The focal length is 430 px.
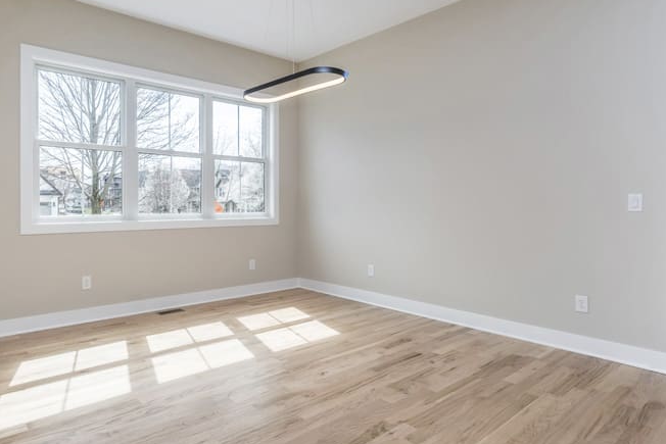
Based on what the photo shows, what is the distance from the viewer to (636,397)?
282 cm

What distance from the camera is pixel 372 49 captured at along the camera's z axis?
4895 millimetres

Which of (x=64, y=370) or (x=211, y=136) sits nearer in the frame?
(x=64, y=370)

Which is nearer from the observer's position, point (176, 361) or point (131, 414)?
point (131, 414)

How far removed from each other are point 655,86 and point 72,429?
418cm

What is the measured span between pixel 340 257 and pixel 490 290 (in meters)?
1.85

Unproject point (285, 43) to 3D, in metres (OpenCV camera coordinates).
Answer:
(-0.59, -2.15, 5.08)

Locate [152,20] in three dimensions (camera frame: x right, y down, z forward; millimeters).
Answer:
(-1894, -2108, 4259)

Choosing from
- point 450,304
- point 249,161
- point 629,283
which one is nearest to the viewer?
point 629,283

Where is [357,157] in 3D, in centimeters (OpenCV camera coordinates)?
(26, -76, 513)

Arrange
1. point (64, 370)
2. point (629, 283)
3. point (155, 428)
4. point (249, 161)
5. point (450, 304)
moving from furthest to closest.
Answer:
1. point (249, 161)
2. point (450, 304)
3. point (629, 283)
4. point (64, 370)
5. point (155, 428)

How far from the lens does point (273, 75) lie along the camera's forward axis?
5538mm

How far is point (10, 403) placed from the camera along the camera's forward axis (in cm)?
233

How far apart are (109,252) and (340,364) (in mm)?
2535

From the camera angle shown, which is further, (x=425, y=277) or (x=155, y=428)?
(x=425, y=277)

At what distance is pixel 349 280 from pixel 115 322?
262 centimetres

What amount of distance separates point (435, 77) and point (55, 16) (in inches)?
143

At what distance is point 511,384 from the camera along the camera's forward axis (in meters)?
2.93

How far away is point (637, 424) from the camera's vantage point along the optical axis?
2496 mm

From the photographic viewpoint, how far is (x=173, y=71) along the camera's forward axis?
4.49 m

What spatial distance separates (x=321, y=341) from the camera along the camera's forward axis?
3654 mm

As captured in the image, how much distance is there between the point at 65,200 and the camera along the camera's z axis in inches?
152

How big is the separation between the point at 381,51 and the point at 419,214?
6.11 ft
